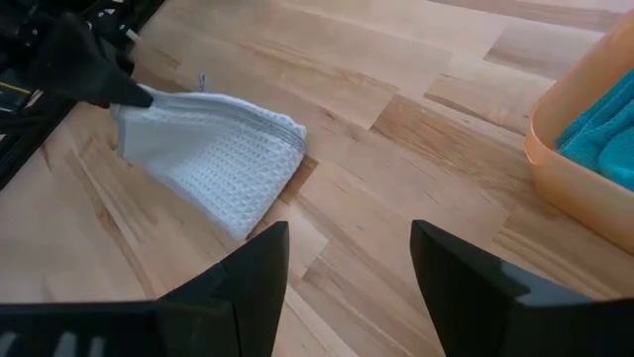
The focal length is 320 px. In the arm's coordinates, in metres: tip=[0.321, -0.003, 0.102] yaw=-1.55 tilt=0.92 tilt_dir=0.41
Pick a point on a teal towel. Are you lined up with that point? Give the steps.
Teal towel: pixel (601, 125)
Spot straight below the gripper: (420, 283)
Error right in the image ≈ 0.102 m
Error up in the image ≈ 0.062 m
Image right, in the arm's axes = (cos(yaw), sin(yaw)) = (cos(-1.55), sin(-1.55)) = (0.021, -1.000)
Image up, in the arm's axes = (-sin(yaw), cos(yaw)) = (1.000, 0.021)
Move = error right × image right + error up × image up = 0.102 × (0.021, -1.000) + 0.062 × (1.000, 0.021) = (0.064, -0.101) m
Target = tip + move = (0.321, -0.003) + (0.064, -0.101) = (0.385, -0.104) m
Length of the move = √(0.064² + (-0.101)²) = 0.120 m
Lined up (within 0.02 m)? 0.120 ≥ 0.02, so no
